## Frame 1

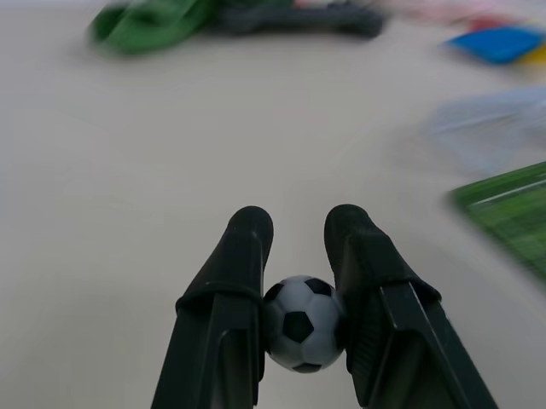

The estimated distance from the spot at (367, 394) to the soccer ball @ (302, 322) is 18 millimetres.
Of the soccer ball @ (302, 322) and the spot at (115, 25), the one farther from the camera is the spot at (115, 25).
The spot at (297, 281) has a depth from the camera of 76 millimetres.
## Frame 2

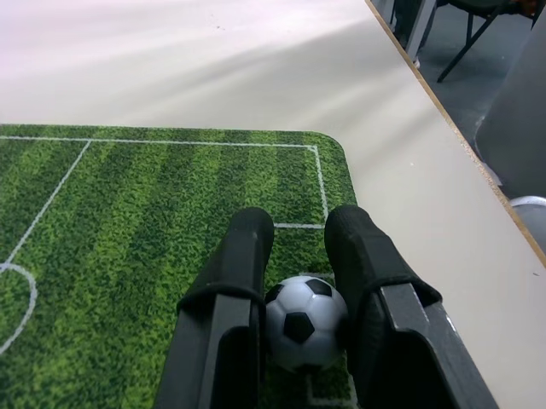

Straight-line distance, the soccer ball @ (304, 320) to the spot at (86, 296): 69 millimetres.
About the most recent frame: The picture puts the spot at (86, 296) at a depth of 101 millimetres.
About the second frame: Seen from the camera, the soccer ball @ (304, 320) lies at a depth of 73 millimetres.
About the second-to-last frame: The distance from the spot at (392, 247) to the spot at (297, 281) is 22 millimetres.
